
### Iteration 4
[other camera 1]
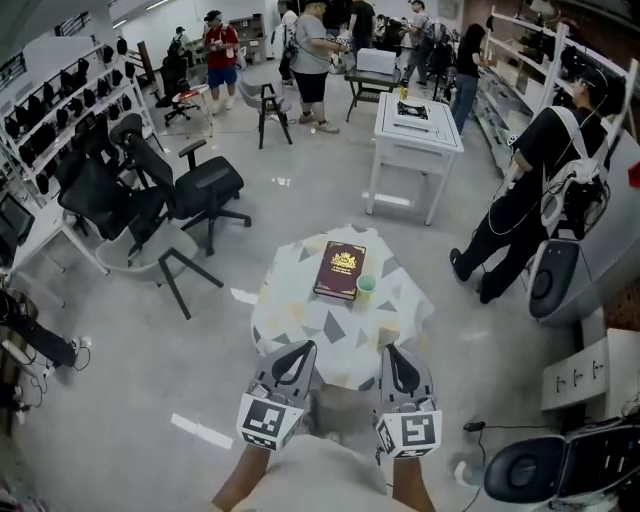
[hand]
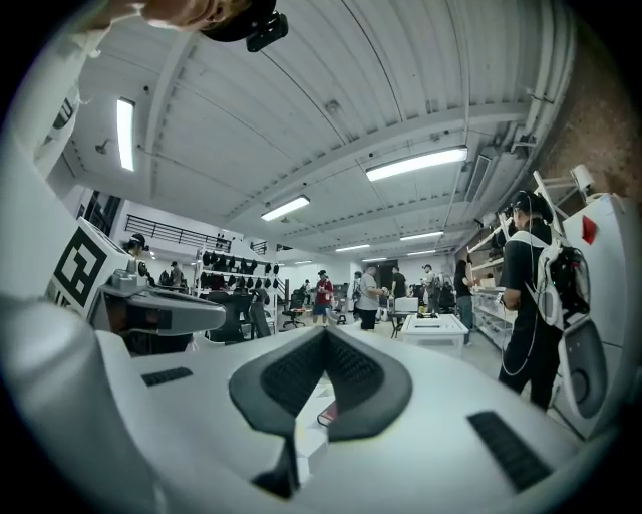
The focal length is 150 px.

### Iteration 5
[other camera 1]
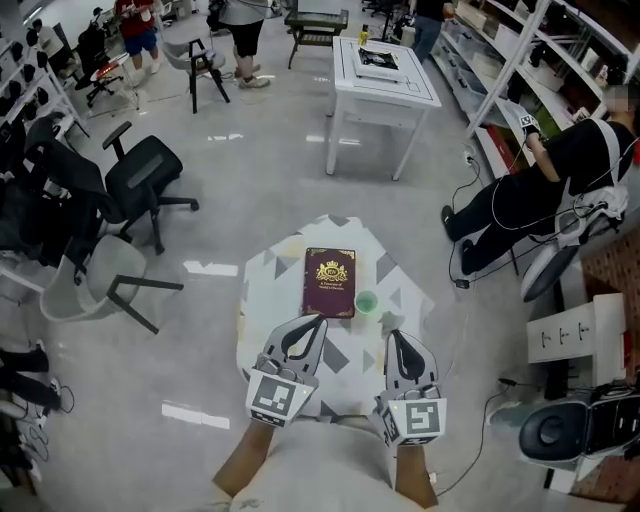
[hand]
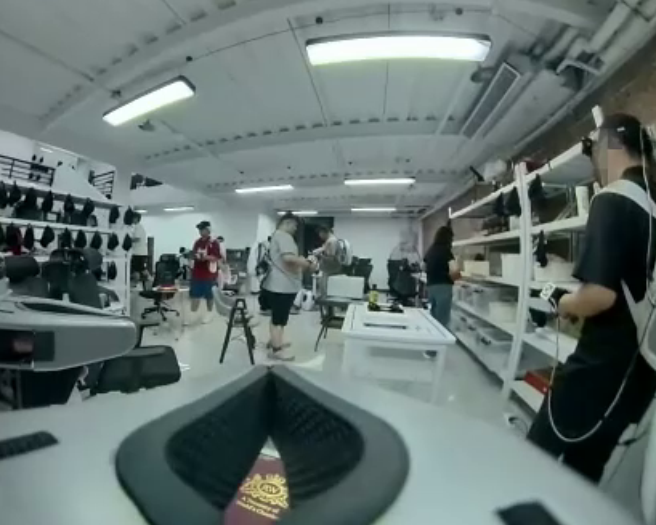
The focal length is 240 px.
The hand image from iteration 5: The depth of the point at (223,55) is 1.52 m.
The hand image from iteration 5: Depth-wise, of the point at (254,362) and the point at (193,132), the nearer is the point at (254,362).
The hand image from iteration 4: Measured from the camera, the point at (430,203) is 2.63 m away.
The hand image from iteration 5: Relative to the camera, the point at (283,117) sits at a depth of 2.69 m.
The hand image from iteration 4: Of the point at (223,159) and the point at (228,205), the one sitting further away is the point at (228,205).
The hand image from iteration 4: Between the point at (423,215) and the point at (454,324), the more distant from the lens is the point at (423,215).
